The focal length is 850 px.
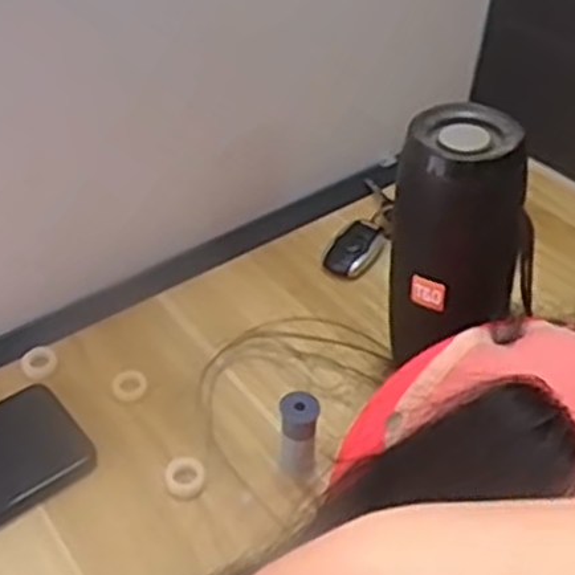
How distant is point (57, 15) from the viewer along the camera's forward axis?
379mm

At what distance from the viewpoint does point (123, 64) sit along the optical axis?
18.43 inches

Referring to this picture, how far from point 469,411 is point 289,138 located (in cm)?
32.2

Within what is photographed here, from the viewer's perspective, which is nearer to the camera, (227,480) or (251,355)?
(227,480)

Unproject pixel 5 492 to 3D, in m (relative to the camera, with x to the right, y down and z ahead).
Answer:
(-0.162, 0.118, 0.489)

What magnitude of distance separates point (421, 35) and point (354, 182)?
0.436 ft

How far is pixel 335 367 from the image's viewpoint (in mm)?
580

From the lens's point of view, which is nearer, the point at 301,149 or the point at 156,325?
the point at 156,325

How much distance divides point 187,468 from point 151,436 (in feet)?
0.119

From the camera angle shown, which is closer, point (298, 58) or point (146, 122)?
point (146, 122)

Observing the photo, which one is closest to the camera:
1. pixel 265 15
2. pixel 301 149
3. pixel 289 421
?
pixel 289 421

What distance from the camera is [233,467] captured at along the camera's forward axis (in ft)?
1.679

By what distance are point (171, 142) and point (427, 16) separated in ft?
0.819

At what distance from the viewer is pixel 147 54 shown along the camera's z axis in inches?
18.89

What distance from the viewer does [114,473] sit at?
509mm

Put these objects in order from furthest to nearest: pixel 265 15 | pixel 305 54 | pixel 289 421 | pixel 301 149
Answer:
pixel 301 149, pixel 305 54, pixel 265 15, pixel 289 421

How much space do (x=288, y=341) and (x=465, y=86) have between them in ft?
0.988

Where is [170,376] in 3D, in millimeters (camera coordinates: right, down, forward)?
(-78, 59, 565)

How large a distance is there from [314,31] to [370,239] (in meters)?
0.162

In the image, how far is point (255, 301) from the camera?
0.619 meters

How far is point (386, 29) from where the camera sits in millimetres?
653

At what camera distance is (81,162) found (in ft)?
1.670

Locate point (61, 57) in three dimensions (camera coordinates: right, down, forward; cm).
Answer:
(-11.4, -11.6, 41.2)
